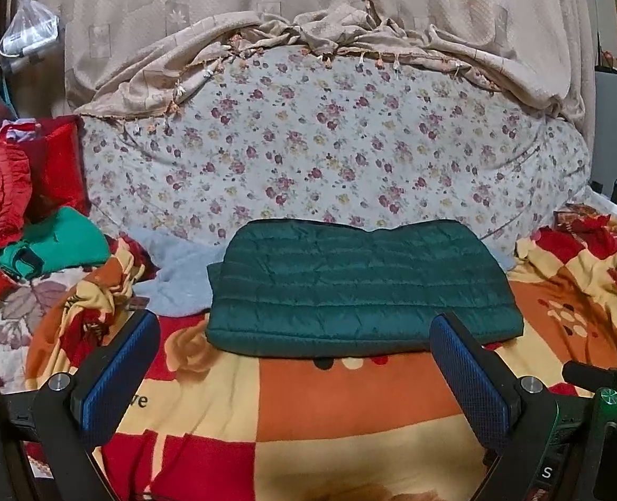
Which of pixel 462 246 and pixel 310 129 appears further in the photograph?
pixel 310 129

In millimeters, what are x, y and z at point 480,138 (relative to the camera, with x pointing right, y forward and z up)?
(460, 740, 286)

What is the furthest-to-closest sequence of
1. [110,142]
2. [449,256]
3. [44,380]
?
1. [110,142]
2. [449,256]
3. [44,380]

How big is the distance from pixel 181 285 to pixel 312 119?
469 millimetres

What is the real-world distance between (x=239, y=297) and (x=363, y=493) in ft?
0.956

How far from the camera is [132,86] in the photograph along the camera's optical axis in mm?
672

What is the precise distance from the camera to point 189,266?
0.622 metres

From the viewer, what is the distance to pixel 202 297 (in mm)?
535

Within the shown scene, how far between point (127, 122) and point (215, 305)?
0.606m

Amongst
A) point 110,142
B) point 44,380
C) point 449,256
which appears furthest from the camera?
point 110,142

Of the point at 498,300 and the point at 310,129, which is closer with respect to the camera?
the point at 498,300

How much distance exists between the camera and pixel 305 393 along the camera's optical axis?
0.374 metres

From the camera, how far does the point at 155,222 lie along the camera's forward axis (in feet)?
2.286

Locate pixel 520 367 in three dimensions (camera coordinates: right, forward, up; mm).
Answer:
(305, 375, -172)

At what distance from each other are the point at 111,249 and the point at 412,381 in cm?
60.2

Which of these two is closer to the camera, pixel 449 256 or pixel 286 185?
pixel 449 256

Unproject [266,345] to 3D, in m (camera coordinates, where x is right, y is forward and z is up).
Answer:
(-0.052, 0.400, -0.121)

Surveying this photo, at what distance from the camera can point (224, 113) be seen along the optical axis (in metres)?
0.713

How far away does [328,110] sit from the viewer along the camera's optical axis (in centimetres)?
71.6

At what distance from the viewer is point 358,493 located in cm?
26.8

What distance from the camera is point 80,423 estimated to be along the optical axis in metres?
0.058

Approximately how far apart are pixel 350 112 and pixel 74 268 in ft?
2.261

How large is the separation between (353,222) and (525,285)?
1.389 ft
